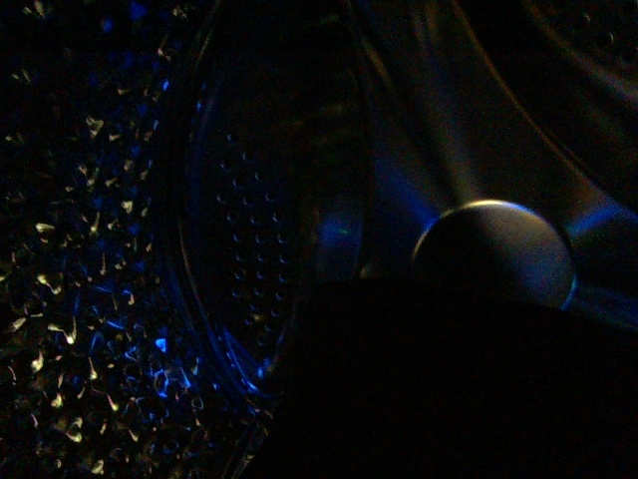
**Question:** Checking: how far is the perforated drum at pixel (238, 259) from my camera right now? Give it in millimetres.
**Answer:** 360 mm

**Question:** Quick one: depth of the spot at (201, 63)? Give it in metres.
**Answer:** 0.298 m

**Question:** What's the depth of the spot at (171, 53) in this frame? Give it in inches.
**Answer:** 11.0 in

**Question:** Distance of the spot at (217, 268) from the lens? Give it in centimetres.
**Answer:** 36.4 cm

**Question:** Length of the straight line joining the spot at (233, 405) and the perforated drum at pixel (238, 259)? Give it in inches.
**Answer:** 5.5 in

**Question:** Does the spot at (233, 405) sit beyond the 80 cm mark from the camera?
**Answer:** no

